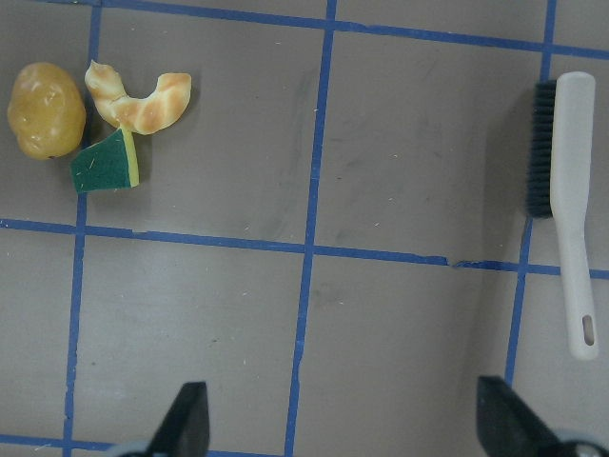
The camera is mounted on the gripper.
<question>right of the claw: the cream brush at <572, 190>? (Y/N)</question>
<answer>Y</answer>
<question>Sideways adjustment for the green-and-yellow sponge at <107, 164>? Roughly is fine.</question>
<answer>left: 8 inches</answer>
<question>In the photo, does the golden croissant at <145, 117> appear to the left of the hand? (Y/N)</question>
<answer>Y</answer>
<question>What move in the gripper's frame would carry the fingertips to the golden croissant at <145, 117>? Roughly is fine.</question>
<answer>left: 7 inches, then up: 6 inches, then forward: 12 inches</answer>
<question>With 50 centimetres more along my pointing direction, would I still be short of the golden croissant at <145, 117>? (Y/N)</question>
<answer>N</answer>
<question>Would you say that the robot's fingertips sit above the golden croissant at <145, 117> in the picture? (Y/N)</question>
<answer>N</answer>
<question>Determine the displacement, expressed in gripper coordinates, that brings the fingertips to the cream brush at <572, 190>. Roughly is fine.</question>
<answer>right: 10 inches, then up: 3 inches, then forward: 11 inches</answer>
